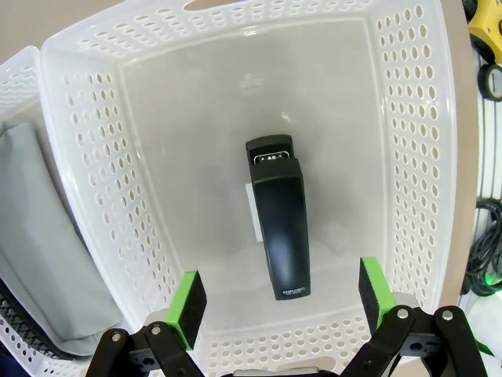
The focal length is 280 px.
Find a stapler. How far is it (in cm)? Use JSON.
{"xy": [281, 232], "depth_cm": 16.6}
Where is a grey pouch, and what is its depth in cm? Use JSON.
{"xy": [38, 236], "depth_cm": 18.1}
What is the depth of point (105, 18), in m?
0.105
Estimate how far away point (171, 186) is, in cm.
20.9
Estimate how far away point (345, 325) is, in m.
0.242
